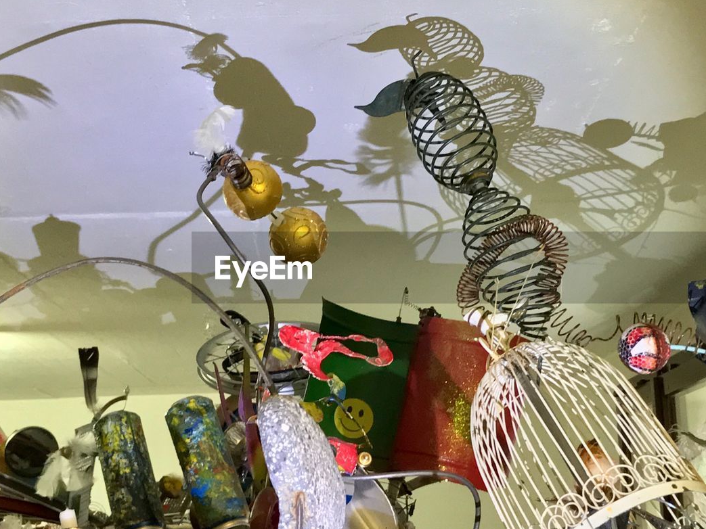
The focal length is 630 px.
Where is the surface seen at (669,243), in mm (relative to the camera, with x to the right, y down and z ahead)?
(680, -44, 1398)

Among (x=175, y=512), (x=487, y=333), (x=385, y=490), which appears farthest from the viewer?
(x=175, y=512)

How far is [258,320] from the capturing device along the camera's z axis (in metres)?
1.71

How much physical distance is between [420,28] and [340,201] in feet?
1.47

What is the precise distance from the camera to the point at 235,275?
1528 mm

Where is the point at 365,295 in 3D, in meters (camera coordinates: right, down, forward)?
(0.03, 0.08, 1.63)

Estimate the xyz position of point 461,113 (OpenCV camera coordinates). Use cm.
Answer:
(17, -23, 98)

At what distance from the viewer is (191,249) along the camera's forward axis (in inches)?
55.0

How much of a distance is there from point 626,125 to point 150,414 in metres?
2.02

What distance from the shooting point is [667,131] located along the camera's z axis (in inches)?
41.5

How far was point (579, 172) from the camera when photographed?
1160 mm

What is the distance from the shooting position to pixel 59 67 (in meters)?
0.89

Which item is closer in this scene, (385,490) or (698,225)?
(385,490)

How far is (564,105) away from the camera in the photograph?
0.99m

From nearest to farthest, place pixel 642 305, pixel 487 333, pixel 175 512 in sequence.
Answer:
pixel 487 333, pixel 175 512, pixel 642 305

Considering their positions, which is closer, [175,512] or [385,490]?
[385,490]

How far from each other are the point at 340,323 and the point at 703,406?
3.79 feet

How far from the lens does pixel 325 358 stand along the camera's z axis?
92 cm

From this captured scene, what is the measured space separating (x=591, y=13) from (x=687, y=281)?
0.95 m

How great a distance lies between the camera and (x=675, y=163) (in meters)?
1.14

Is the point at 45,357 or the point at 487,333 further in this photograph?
the point at 45,357

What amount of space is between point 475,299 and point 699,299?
36 cm

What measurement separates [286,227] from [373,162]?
1.00ft
